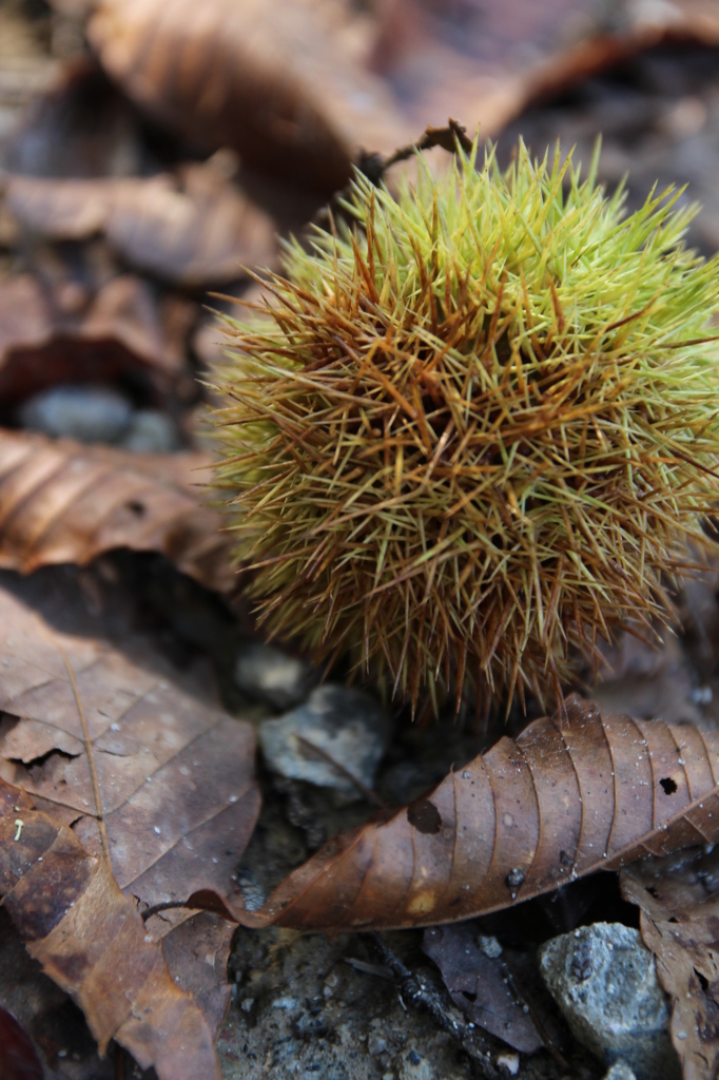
What's the camera's distance to the gray rock at (x=331, y=736)? In centimetres, please.
15.1
Nearer to camera: the pale dry leaf at (x=154, y=220), or the point at (x=347, y=783)?
point at (x=347, y=783)
Which of the point at (x=323, y=824) or the point at (x=608, y=370) is the shorter distance from the camera?
point at (x=608, y=370)
Calculate the distance from the gray rock at (x=331, y=736) to the point at (x=347, y=783). In centimetres, please.
0.6
30cm: is the dark brown leaf at (x=481, y=985) farther than that from the camera?
No
